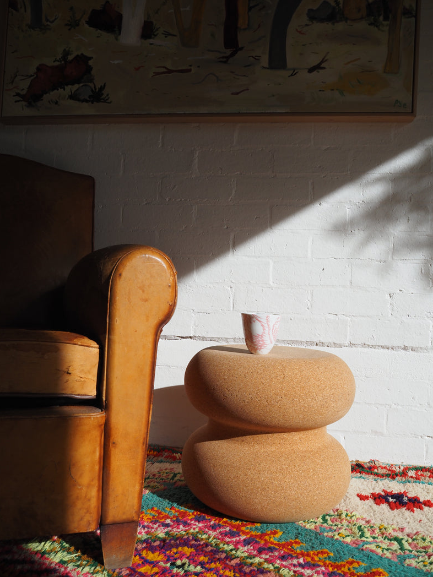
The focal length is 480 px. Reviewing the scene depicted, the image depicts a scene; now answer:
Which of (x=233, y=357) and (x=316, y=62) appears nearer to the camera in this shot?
(x=233, y=357)

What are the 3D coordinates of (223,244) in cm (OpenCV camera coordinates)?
(3, -18, 193)

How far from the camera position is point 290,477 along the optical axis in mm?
1254

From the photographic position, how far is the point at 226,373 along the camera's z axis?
132cm

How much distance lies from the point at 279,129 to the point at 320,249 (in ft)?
1.66

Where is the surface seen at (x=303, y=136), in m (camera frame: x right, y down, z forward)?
(0.35, -0.61, 1.90)

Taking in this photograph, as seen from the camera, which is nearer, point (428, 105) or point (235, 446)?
point (235, 446)

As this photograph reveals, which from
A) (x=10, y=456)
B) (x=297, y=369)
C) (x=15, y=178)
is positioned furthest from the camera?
(x=15, y=178)

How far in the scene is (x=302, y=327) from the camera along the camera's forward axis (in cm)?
189

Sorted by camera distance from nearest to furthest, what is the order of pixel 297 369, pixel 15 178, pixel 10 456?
pixel 10 456 < pixel 297 369 < pixel 15 178

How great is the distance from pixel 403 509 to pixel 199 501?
2.01ft

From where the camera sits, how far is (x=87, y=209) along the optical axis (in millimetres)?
1813

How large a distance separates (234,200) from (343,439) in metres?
1.03

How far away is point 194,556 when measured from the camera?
3.72ft

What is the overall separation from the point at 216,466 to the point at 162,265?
597 millimetres

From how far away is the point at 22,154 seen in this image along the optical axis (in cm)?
206

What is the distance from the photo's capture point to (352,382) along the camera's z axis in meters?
1.40

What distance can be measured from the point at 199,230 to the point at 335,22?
96 cm

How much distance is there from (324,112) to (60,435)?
1494 millimetres

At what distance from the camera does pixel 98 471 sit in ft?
3.53

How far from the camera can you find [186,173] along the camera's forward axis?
196 centimetres

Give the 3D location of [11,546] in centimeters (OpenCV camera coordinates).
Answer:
(-49, 62, 116)

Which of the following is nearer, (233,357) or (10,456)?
(10,456)
